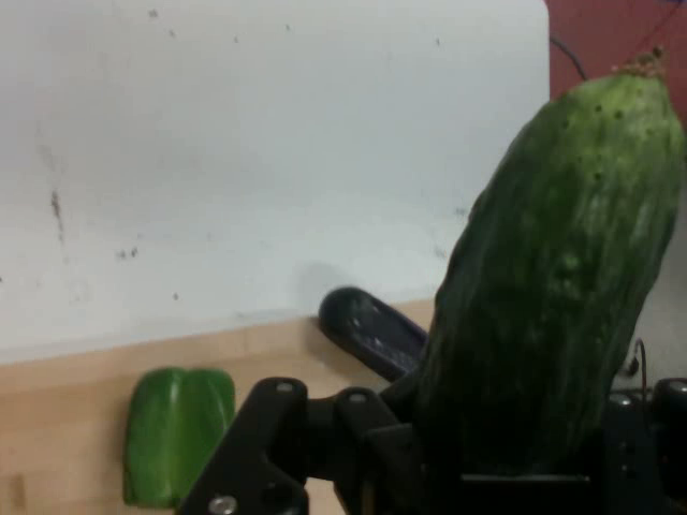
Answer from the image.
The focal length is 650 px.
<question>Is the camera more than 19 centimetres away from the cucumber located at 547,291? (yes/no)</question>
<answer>No</answer>
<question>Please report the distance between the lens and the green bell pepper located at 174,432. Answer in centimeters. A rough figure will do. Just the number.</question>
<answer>36</answer>
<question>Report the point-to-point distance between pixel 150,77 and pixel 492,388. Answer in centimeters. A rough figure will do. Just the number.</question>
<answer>46</answer>
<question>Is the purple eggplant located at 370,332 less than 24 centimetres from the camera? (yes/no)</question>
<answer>No</answer>
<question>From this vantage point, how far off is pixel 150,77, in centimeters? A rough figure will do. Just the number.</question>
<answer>51</answer>
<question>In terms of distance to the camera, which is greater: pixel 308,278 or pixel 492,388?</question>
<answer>pixel 308,278</answer>
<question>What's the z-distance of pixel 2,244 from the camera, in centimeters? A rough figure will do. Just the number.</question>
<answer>45</answer>
